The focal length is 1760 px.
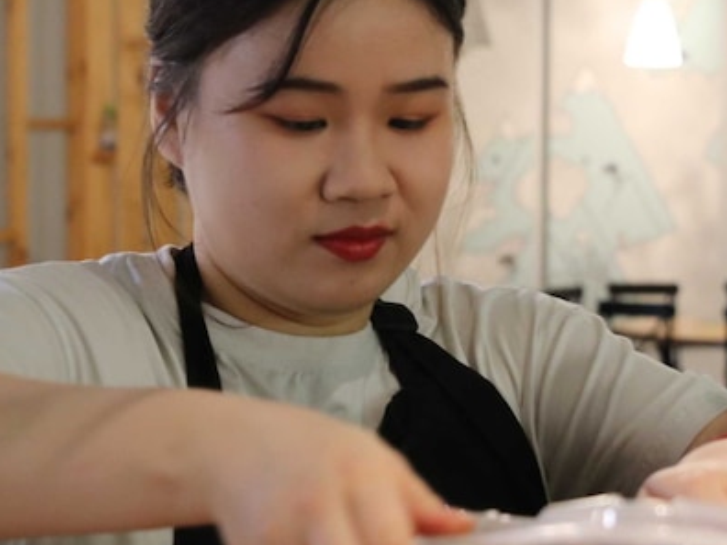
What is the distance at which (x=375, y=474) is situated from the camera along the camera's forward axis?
3.10 ft

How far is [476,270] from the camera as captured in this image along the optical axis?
833 centimetres

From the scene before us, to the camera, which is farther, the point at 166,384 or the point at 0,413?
the point at 166,384

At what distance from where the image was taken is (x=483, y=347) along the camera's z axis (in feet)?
6.53

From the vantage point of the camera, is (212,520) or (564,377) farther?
(564,377)

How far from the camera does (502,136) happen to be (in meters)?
8.31

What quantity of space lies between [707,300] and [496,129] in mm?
1728

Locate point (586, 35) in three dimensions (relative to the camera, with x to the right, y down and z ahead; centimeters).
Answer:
(108, -115, 854)

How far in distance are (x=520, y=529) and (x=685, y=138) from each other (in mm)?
8251

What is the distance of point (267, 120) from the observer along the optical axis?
5.23 ft

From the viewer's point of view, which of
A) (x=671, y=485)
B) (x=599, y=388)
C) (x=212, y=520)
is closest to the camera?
(x=212, y=520)

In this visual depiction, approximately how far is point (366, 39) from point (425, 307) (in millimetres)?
496

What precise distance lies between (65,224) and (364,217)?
754 cm

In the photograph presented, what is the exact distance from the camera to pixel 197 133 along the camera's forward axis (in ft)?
5.57

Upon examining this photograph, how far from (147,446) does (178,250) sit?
0.83m

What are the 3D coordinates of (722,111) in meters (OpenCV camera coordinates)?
(1.87, -0.84, 9.15)

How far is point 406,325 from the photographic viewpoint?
1.92 metres

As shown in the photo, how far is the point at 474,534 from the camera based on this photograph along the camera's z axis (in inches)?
37.6

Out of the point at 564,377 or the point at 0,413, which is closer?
the point at 0,413

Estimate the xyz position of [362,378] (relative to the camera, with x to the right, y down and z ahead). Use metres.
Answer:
(0.00, 0.11, 1.86)

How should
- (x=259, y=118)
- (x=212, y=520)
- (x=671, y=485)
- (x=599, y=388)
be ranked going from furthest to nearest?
1. (x=599, y=388)
2. (x=259, y=118)
3. (x=671, y=485)
4. (x=212, y=520)

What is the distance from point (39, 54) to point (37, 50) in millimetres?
20

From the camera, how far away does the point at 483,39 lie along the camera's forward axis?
8.19 m
